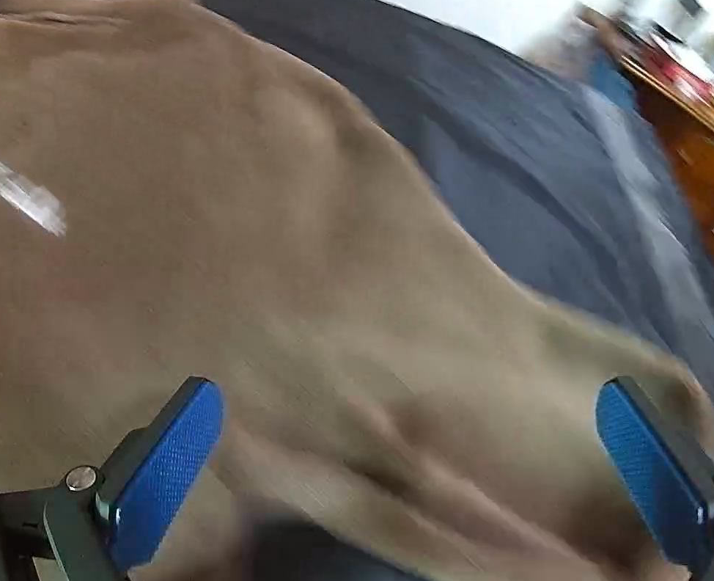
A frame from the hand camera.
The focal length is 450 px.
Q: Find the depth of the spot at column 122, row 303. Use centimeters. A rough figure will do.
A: 17 centimeters
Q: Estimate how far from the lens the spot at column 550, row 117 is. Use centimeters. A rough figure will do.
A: 36 centimeters
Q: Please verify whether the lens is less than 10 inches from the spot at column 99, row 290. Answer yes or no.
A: yes
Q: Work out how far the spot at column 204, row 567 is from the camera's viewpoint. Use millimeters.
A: 130 millimeters
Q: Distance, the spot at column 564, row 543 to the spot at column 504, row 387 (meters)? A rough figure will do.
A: 0.08 meters
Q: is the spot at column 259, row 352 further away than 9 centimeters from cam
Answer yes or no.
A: yes
